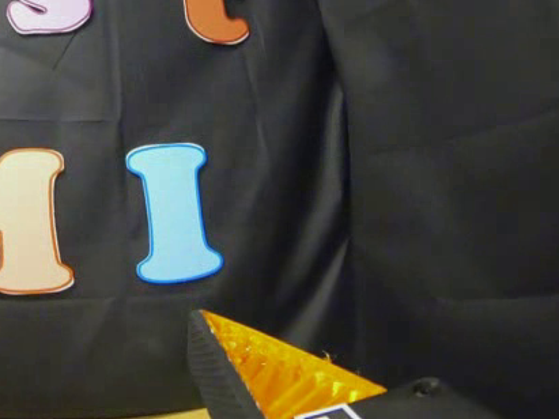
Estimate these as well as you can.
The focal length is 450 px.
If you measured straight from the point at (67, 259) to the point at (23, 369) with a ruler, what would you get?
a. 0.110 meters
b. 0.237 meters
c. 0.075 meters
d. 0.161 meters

b

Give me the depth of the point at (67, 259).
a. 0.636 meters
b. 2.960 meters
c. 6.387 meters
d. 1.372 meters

a

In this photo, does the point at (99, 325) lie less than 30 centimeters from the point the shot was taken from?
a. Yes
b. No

b

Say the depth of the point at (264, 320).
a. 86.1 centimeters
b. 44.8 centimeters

a

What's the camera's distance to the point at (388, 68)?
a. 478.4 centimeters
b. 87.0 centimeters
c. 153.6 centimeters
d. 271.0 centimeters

b

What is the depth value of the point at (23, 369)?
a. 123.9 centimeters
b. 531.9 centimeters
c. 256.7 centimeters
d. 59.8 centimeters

d

